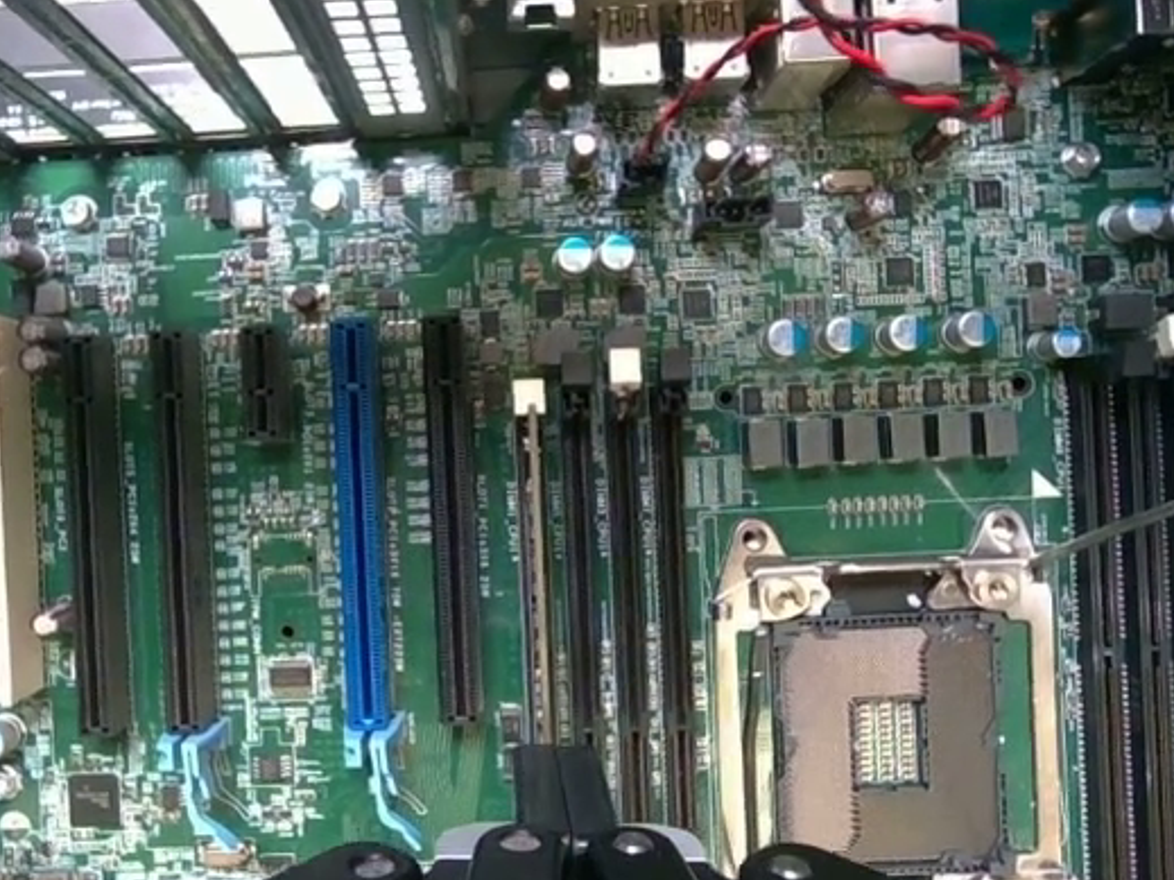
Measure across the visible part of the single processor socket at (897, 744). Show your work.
Real size: about 4.9 cm
Endpoints: (777, 750), (997, 740)
Size in the image = sqrt((997 - 777)^2 + (750 - 740)^2) = 220 px
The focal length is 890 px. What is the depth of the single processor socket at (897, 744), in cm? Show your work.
Distance = focal length * real size / size in the image = 890 * 4.9 / 220 = 19.8 cm
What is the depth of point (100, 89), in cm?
17.5
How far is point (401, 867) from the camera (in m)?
0.092
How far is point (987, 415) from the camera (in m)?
0.194
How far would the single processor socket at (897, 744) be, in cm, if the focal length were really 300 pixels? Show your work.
Distance = focal length * real size / size in the image = 300 * 4.9 / 220 = 6.7 cm
